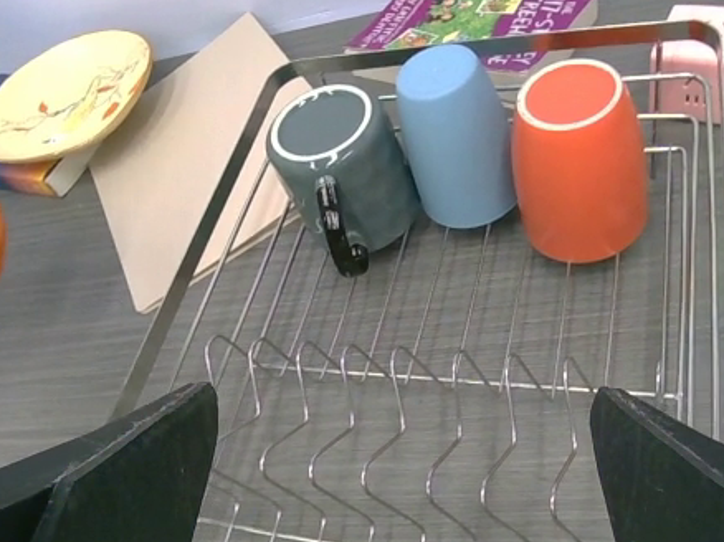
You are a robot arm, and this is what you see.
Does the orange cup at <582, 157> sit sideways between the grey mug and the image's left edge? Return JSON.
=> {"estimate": "no"}
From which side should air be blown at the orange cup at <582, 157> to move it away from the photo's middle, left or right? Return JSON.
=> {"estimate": "left"}
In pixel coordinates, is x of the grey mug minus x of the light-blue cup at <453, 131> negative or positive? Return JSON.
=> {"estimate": "negative"}
